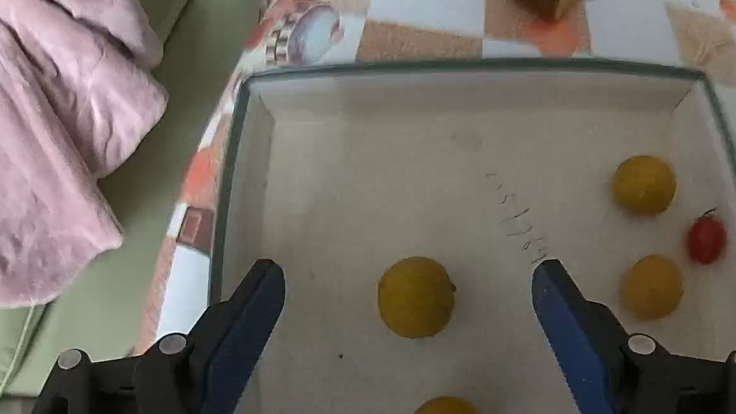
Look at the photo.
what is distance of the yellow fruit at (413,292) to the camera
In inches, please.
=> Approx. 4.8 in
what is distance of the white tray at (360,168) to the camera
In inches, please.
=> Approx. 6.5 in
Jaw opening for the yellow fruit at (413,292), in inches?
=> Approx. 1.0 in
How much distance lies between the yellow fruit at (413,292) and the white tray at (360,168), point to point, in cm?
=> Approx. 6.3 cm
